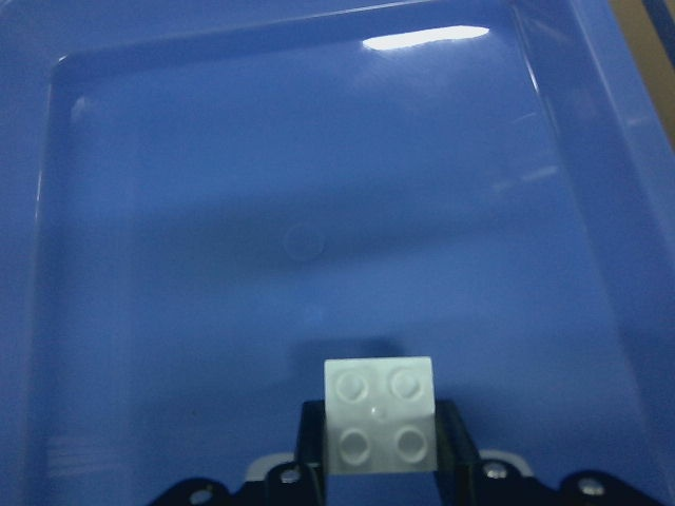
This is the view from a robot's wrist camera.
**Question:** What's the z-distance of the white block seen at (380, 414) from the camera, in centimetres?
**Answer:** Around 14.0 centimetres.

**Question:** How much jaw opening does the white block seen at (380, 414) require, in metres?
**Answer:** Around 0.031 metres.

